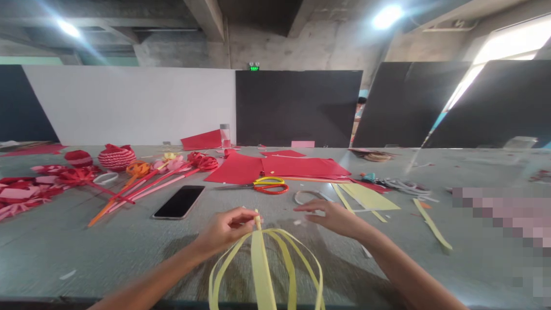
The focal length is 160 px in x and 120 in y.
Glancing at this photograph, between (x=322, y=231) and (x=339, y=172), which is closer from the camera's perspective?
(x=322, y=231)

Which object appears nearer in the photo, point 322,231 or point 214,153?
point 322,231

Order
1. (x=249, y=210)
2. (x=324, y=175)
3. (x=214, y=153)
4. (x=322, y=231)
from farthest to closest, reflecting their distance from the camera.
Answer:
1. (x=214, y=153)
2. (x=324, y=175)
3. (x=322, y=231)
4. (x=249, y=210)

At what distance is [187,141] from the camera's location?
0.986m

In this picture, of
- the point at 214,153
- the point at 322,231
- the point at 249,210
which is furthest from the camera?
the point at 214,153

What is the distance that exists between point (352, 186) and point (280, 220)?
12.56 inches

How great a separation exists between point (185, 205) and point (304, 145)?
34.19 inches

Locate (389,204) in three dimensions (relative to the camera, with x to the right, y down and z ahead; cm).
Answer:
(30.7, 18.1, 46.0)

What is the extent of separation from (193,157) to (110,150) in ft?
1.023

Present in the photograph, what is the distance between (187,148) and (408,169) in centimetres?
115.8

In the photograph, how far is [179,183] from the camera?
473 millimetres

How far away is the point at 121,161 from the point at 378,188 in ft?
3.109

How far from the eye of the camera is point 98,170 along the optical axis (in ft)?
1.799

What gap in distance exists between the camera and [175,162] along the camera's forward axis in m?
0.554

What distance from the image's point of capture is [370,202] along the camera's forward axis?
465 millimetres

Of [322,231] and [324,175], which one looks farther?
[324,175]

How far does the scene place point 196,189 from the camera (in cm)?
44.9

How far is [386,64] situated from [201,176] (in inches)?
44.46

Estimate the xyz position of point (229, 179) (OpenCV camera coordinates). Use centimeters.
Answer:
(-16.5, 11.7, 53.8)

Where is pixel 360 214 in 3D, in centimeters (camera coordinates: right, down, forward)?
(21.1, 19.8, 41.3)

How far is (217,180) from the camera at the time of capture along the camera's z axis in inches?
20.79

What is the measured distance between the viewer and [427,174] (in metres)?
0.675

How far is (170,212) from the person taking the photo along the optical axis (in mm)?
347
